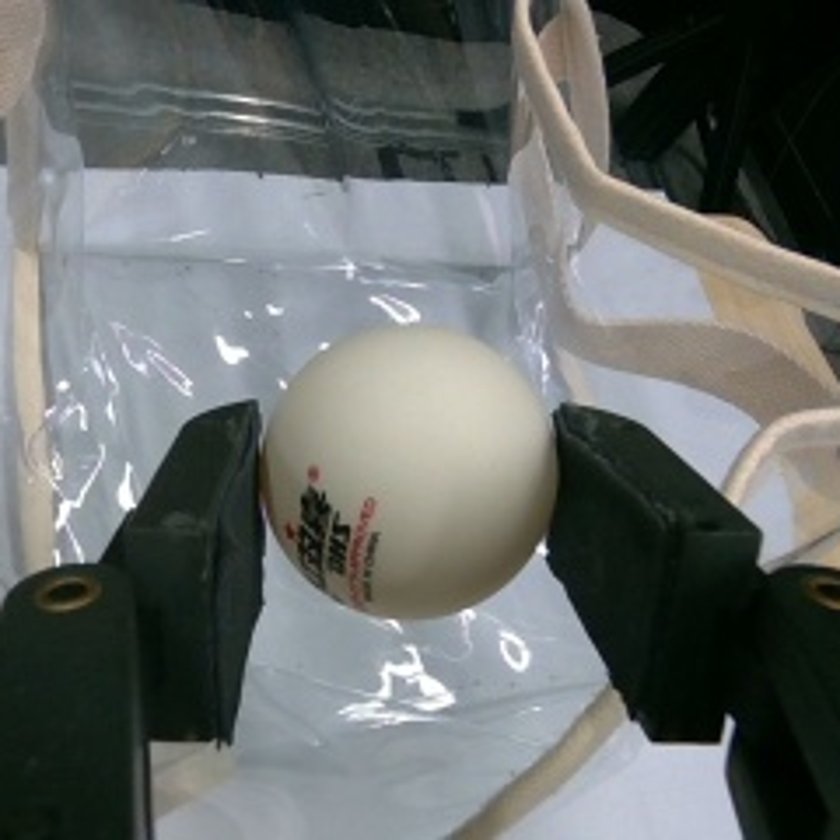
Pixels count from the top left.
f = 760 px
Operator: How far into the scene is the ping-pong ball located at (411, 460), counting from the camera?
[a] 58.7 centimetres
[b] 8.4 centimetres
[c] 16.1 centimetres
[d] 30.8 centimetres
Robot: b
Operator: Would you mind estimating how wide the ping-pong ball located at (411, 460) is?
[a] 3.5 centimetres
[b] 7.5 centimetres
[c] 11.0 centimetres
[d] 5.1 centimetres
Robot: a
